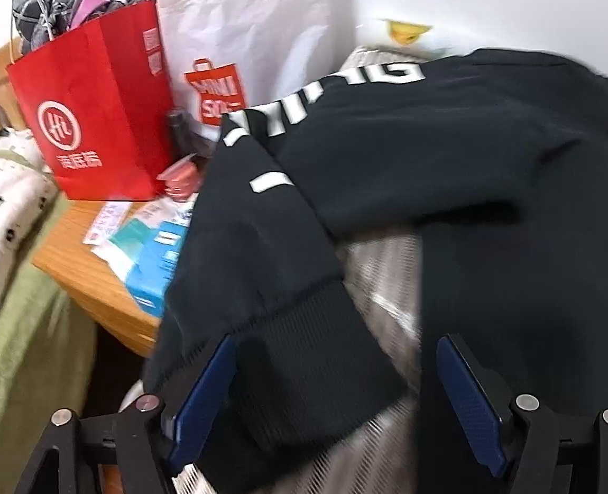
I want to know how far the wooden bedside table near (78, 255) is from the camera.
37.7 centimeters
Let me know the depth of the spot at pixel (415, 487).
8.7 centimeters
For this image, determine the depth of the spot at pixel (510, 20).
27.2 centimeters
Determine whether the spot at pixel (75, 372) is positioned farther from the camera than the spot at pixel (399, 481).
Yes
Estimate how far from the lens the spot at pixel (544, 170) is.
17.8 centimeters
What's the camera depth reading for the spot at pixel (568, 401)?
9.1 centimeters
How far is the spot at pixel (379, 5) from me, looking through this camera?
32.7 centimeters
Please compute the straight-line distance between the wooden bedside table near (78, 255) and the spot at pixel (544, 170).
53.1 centimeters
